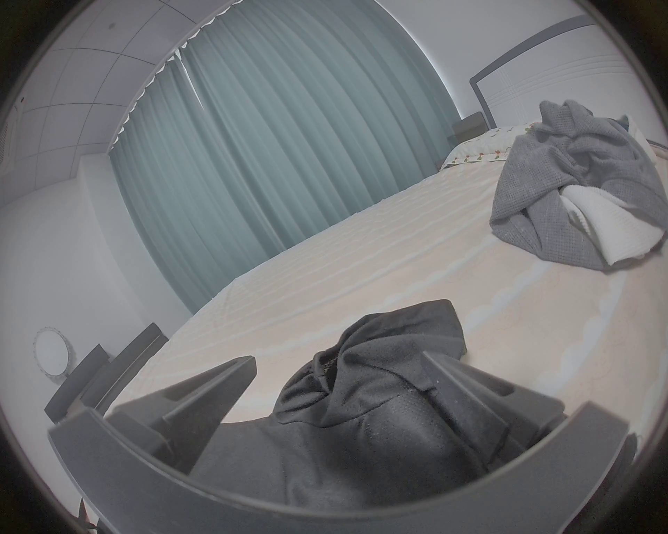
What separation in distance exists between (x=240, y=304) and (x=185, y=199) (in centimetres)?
153.3

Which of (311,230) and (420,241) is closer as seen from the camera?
(420,241)

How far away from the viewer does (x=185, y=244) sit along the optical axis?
4.923 feet

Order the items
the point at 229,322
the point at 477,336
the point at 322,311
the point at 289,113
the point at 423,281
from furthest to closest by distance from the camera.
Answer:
the point at 289,113, the point at 229,322, the point at 322,311, the point at 423,281, the point at 477,336

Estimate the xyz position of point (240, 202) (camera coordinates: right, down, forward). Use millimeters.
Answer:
(-738, -515, 1296)

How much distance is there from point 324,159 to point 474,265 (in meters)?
1.24

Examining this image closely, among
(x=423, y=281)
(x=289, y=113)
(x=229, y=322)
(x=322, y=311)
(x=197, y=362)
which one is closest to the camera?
(x=423, y=281)

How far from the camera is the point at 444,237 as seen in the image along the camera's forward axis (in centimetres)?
25.2

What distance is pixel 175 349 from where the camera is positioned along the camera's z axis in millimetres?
462

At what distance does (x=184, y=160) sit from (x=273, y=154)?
0.89 m

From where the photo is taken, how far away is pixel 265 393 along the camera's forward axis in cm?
15.9

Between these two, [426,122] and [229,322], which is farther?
[426,122]

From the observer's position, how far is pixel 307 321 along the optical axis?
24.9 cm

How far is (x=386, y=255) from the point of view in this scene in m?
0.31

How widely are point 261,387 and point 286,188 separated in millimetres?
1306

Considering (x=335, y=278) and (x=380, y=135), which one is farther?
(x=380, y=135)

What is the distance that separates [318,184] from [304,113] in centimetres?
52.6

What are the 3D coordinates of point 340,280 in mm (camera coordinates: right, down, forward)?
(12, 23, 315)

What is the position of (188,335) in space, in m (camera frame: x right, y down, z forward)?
(-0.549, 0.258, 0.541)

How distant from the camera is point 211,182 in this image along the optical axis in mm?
1243

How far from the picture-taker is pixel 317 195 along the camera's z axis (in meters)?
1.24

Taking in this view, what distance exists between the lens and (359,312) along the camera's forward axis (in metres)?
0.21

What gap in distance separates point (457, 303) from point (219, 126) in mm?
1775
